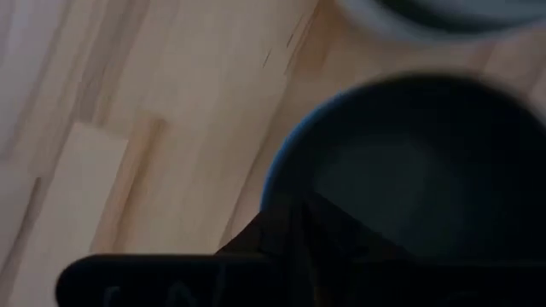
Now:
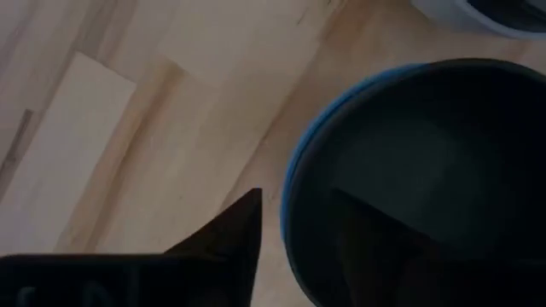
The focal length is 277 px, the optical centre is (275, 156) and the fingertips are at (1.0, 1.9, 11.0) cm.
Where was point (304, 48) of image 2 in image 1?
[274, 83]
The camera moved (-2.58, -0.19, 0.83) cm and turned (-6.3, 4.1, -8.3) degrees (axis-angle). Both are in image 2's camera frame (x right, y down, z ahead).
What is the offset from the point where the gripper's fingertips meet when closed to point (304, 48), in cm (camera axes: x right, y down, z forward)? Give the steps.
In image 1: (274, 83)
Lens distortion: small
With the camera's turn undone = (274, 83) rotated by (6.3, -4.1, 8.3) degrees = (267, 48)
Parallax in x = 267 - 304 = -37 px
Pixels from centre = 267 - 275 = -8 px
Depth = (focal length * move right - pixels from centre * move ahead) / parallax = (277 * (-2.58) - (-8) * 0.83) / (-37) = (-714.66 - (-6.64)) / (-37) = -708.02 / (-37) = 19.1 cm
Right of the camera = (x - centre x) * depth / focal length = (304 - 275) * 19.1 / 277 = 2.0 cm
Down from the camera = (y - centre y) * depth / focal length = (48 - 156) * 19.1 / 277 = -7.4 cm
From the fingertips = (right, down, depth) - fingertips = (2.0, -7.4, 19.1) - (1.0, 1.9, 11.0) = (1.0, -9.3, 8.1) cm
Would closing now pinch that exact spot? no
